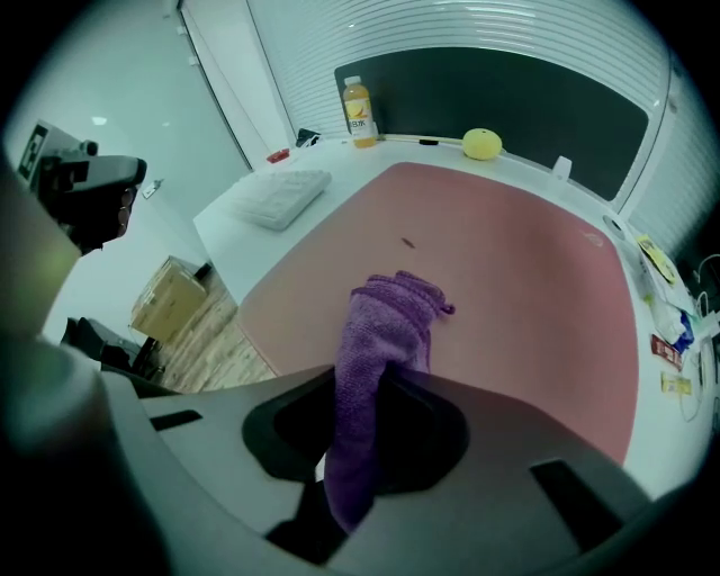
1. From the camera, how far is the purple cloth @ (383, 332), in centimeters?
about 9.0 centimeters
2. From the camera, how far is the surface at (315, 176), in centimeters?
about 25.7 centimeters
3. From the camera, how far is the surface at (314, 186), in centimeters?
about 25.2 centimeters
